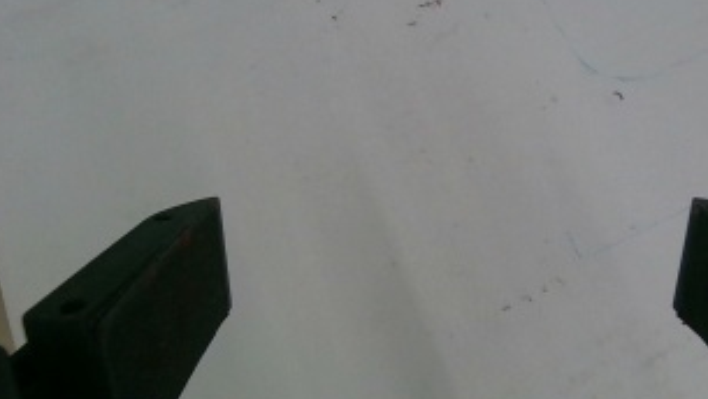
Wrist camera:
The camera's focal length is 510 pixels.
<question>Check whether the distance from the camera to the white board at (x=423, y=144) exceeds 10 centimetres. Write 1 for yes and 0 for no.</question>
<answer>1</answer>
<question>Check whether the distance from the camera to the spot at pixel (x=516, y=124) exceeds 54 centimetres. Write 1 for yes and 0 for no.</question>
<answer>0</answer>
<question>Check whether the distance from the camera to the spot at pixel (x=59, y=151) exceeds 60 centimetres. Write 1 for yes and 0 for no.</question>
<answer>0</answer>
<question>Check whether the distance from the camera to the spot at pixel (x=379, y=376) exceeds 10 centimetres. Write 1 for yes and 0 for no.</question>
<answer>1</answer>
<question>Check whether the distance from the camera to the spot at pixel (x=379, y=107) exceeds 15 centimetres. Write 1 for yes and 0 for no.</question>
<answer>1</answer>
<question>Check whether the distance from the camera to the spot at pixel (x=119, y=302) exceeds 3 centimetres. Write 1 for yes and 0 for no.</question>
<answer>1</answer>
